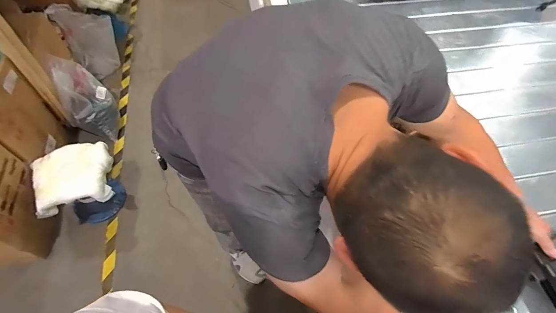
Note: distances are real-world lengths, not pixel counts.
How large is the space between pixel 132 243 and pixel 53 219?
1.124 ft

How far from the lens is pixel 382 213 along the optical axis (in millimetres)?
301

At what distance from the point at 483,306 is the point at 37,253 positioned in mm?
1582

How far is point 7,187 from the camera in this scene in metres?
1.175

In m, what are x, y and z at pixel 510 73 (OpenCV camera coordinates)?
(0.900, -0.320, 1.186)

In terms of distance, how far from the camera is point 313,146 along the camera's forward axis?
1.104ft

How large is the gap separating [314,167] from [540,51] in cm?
131.9

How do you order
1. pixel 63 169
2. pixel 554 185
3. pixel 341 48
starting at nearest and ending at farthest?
pixel 341 48 → pixel 554 185 → pixel 63 169

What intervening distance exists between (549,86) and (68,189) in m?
1.884

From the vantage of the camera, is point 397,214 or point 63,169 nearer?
point 397,214

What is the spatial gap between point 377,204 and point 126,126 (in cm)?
188.4

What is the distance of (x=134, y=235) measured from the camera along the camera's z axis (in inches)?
56.09

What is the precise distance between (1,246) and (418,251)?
1460mm

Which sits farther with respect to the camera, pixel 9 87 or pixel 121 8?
pixel 121 8

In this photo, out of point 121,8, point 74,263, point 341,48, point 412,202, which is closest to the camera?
point 412,202

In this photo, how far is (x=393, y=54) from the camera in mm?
366

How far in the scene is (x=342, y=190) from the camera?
34.0 cm

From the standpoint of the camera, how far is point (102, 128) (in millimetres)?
1686

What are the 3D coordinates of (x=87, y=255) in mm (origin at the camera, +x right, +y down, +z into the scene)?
(-865, 451, 1394)

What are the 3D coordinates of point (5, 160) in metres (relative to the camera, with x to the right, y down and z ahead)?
(-1.064, 0.015, 1.197)

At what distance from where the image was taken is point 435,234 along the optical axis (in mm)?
270

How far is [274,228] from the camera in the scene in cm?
34.7

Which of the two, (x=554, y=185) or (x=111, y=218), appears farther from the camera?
(x=111, y=218)
